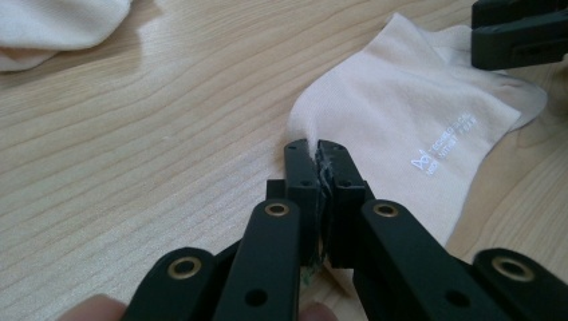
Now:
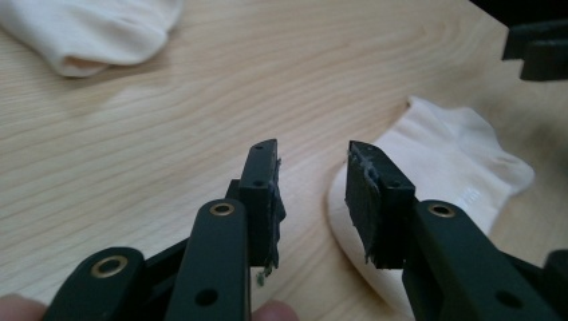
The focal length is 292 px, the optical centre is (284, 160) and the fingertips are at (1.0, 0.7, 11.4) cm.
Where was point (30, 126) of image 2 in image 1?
out of view
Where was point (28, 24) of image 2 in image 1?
out of view
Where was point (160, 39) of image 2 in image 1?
[119, 10]
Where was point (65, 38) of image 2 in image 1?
out of view
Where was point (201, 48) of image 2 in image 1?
[180, 18]
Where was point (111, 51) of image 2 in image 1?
[55, 33]
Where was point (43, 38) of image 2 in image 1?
out of view
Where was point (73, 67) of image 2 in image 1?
[5, 59]
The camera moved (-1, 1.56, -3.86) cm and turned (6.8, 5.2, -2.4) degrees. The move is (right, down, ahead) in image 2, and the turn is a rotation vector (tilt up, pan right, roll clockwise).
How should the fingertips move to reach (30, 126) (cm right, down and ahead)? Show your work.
Same point in image 1: out of view, so can't triangulate
Estimated depth ≈ 12.6 cm
Right of the camera = (x - centre x) × depth / focal length = (30 - 284) × 12.6 / 292 = -11.0 cm
Down from the camera = (y - centre y) × depth / focal length = (126 - 160) × 12.6 / 292 = -1.5 cm
From the fingertips = (right, down, depth) - fingertips = (-11.0, -1.5, 12.6) - (1.0, 0.7, 11.4) = (-12.0, -2.2, 1.2) cm
If I closed now, would that point be between the fingertips? no
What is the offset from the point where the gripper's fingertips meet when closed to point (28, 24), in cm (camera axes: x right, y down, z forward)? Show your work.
Same point in image 1: out of view, so can't triangulate
Estimated depth ≈ 13.6 cm
Right of the camera = (x - centre x) × depth / focal length = (28 - 284) × 13.6 / 292 = -11.9 cm
Down from the camera = (y - centre y) × depth / focal length = (24 - 160) × 13.6 / 292 = -6.3 cm
From the fingertips = (right, down, depth) - fingertips = (-11.9, -6.3, 13.6) - (1.0, 0.7, 11.4) = (-12.9, -7.0, 2.2) cm
If I closed now, would that point be between the fingertips? no
